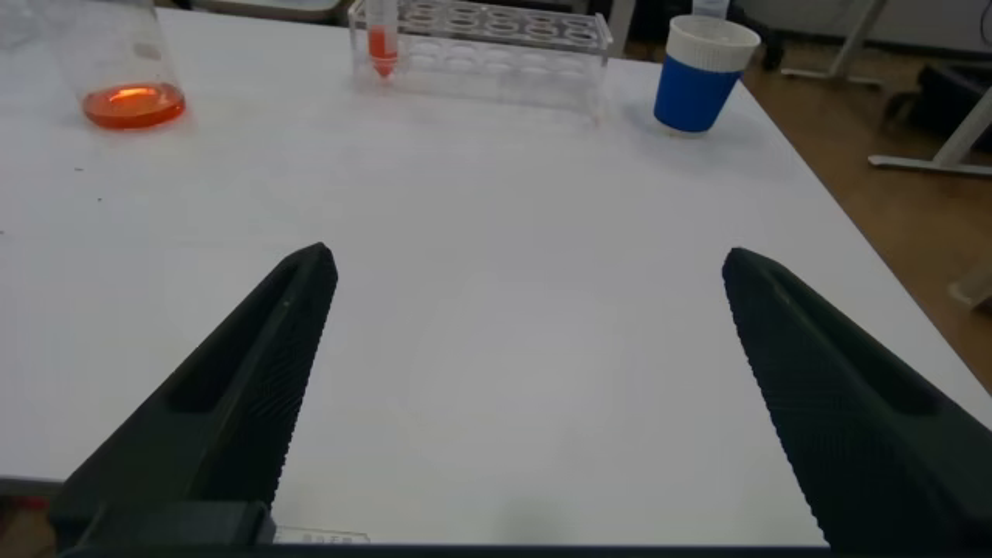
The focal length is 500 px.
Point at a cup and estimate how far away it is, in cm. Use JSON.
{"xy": [710, 47], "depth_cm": 42.0}
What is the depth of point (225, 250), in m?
0.320
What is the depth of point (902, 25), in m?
3.154
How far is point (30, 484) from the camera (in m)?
0.211
